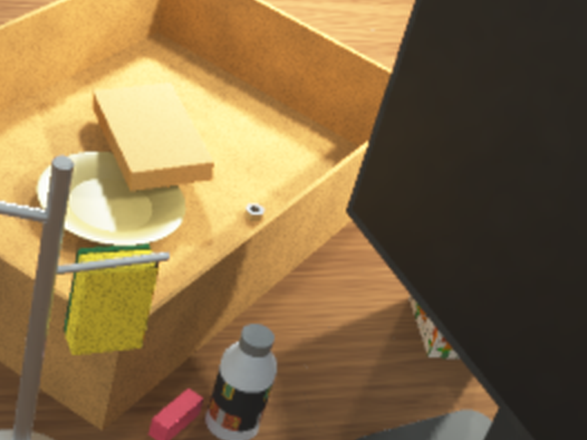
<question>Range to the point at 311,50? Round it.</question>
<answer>around 1.6 metres</answer>
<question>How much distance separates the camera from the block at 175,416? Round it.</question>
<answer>around 1.2 metres</answer>
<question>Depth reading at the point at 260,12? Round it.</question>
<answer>around 1.6 metres</answer>
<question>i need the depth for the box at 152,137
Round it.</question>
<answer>around 1.5 metres</answer>
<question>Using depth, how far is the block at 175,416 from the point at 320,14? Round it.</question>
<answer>around 0.9 metres</answer>
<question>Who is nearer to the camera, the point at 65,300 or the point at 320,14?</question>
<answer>the point at 65,300</answer>
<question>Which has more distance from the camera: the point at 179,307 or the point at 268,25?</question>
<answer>the point at 268,25</answer>
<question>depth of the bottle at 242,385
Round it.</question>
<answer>around 1.1 metres</answer>
